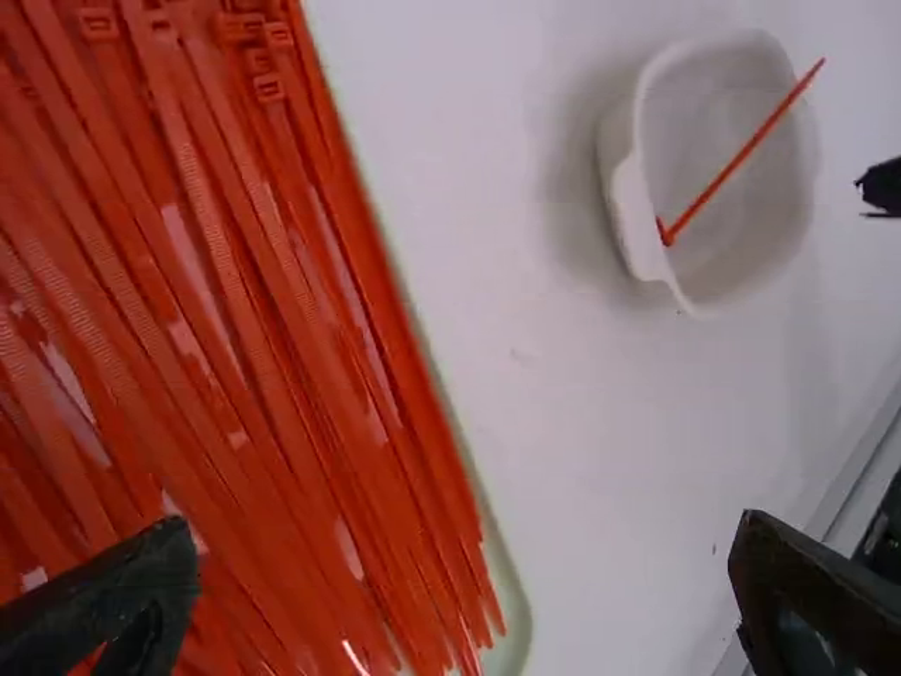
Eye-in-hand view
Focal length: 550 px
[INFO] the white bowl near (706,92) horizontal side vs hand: Right.
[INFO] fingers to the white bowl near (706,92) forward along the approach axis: 0.33 m.
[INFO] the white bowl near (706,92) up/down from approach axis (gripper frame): Up by 0.06 m.
